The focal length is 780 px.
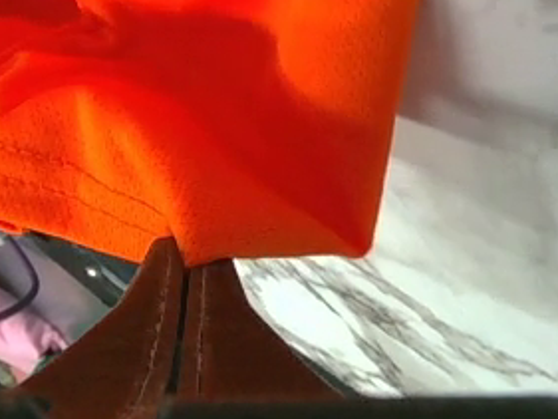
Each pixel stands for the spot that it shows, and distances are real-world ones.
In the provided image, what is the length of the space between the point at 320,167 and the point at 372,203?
0.043 ft

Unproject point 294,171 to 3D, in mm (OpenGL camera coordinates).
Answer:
(3, 8, -159)

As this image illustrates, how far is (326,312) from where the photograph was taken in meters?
0.269

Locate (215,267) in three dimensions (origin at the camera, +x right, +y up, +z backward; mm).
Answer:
(-10, -9, -127)

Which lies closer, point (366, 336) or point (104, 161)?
point (104, 161)

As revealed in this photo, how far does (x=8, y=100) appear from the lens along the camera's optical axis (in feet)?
0.557

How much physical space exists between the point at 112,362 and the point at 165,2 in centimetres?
11.5

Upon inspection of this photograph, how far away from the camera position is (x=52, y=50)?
196 millimetres

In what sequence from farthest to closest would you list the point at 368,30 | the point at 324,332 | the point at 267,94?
the point at 324,332, the point at 267,94, the point at 368,30

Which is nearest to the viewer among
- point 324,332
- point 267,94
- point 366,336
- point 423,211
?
point 267,94

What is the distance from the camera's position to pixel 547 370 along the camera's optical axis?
0.639 ft

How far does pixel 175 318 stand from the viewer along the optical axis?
103 mm

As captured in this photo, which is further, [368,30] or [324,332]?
[324,332]

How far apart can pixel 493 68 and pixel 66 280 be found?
501 millimetres

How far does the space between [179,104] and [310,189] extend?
33 mm

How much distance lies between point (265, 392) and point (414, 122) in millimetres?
100

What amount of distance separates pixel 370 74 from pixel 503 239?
5.3 centimetres

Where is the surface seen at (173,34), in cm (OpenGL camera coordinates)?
(-2.5, 4.1, -18.1)

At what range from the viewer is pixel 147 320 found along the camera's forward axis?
10.2cm

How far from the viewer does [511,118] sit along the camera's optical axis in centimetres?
14.7

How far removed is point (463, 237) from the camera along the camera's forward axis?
18.3cm

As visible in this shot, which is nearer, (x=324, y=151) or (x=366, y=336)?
(x=324, y=151)

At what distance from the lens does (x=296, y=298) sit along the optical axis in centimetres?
28.1
